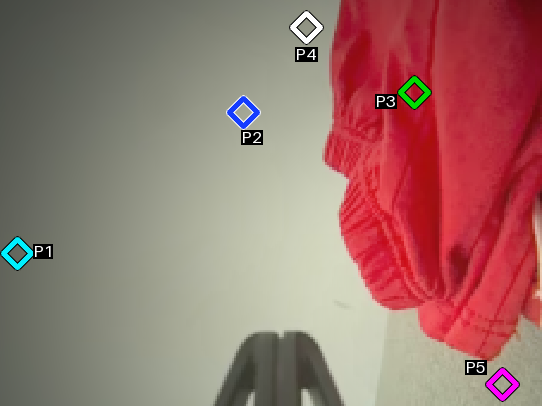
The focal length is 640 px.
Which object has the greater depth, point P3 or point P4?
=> Point P4 is the more distant one.
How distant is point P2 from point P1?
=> I get 25.0 centimetres.
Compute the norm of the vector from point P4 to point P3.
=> I get 38.2 centimetres.
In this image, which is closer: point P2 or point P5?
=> Point P5, by the look of it.
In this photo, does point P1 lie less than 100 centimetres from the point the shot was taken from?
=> Yes
